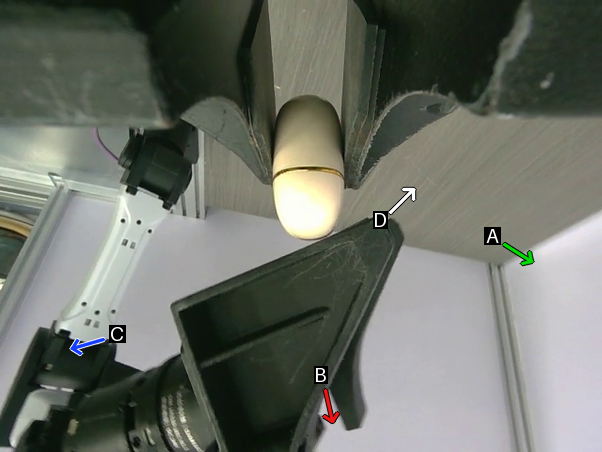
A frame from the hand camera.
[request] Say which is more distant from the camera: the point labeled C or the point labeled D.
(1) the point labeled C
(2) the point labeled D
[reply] 2
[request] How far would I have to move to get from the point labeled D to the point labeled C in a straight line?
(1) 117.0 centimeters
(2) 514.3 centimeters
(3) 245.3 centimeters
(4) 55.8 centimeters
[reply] 4
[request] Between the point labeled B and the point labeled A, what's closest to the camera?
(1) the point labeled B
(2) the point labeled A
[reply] 1
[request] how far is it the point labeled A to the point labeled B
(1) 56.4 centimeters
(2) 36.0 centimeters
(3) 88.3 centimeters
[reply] 1
